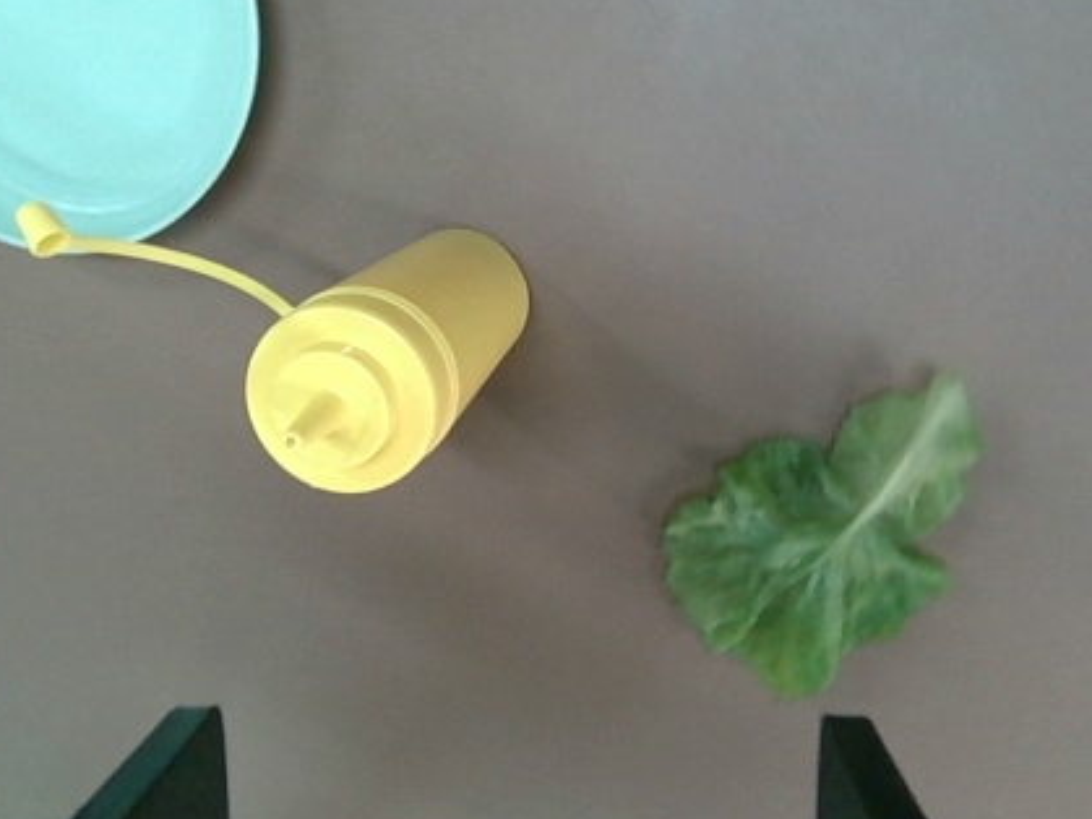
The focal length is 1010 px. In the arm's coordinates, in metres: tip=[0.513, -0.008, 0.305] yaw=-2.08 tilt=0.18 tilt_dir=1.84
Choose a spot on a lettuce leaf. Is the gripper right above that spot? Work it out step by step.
Lettuce leaf: at (796, 564)
Where the gripper would land: (652, 343)
Gap right in the picture ~ 0.067 m
Gap up in the picture ~ -0.100 m
Picture right, in the arm's axes = (cos(yaw), sin(yaw)) = (cos(-2.08), sin(-2.08)) = (-0.487, -0.873)
Picture up, in the arm's axes = (-sin(yaw), cos(yaw)) = (0.873, -0.487)
Move = gap right * picture right + gap up * picture up = 0.067 * (-0.487, -0.873) + (-0.100) * (0.873, -0.487) = (-0.120, -0.010) m
Goal = tip + move = (0.513, -0.008) + (-0.120, -0.010) = (0.393, -0.018) m
Distance to move = sqrt((-0.120)**2 + (-0.010)**2) = 0.120 m
Lined up (within 0.02 m)? 0.120 >= 0.02, so no
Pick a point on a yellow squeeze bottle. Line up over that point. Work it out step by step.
Yellow squeeze bottle: at (363, 374)
Where the gripper would land: (652, 343)
Gap right in the picture ~ -0.075 m
Gap up in the picture ~ 0.026 m (measured parallel to the ground, though from here the point appears below the landing spot)
Picture right, in the arm's axes = (cos(yaw), sin(yaw)) = (cos(-2.08), sin(-2.08)) = (-0.487, -0.873)
Picture up, in the arm's axes = (-sin(yaw), cos(yaw)) = (0.873, -0.487)
Move = gap right * picture right + gap up * picture up = -0.075 * (-0.487, -0.873) + 0.026 * (0.873, -0.487) = (0.059, 0.053) m
Goal = tip + move = (0.513, -0.008) + (0.059, 0.053) = (0.572, 0.045) m
Distance to move = sqrt(0.059**2 + 0.053**2) = 0.079 m
Lined up before moving (within 0.02 m)? 0.079 >= 0.02, so no
